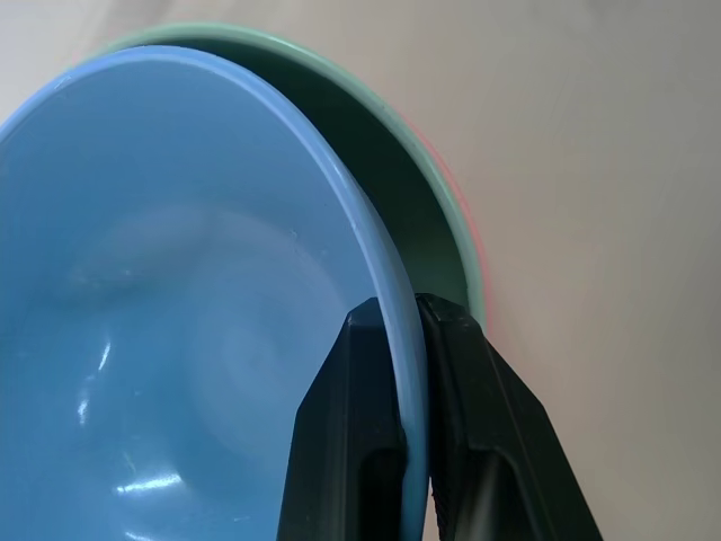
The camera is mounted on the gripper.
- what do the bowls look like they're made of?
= they look like they're made of smooth, shiny plastic.
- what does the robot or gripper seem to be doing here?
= it seems to be gripping a bowl by its rim, maybe to stack or unstack it.
- From the camera's point of view, is pixel <160, 247> more than 22 centimeters away?
= no
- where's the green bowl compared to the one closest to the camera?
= the green bowl is underneath the closest one.
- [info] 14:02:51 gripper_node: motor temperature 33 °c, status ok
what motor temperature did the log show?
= 33 °c
- How far does pixel <116, 339> lie from the point of view of this shot in cm? Digits only.
= 14.6
